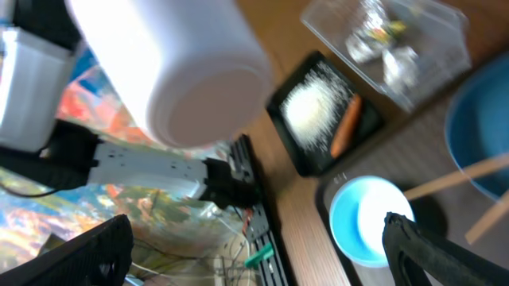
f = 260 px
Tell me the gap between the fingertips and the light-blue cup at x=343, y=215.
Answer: That's about 14.4 inches.
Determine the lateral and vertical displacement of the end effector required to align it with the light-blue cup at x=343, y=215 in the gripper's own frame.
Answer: It's 5.8 inches right and 8.3 inches down.
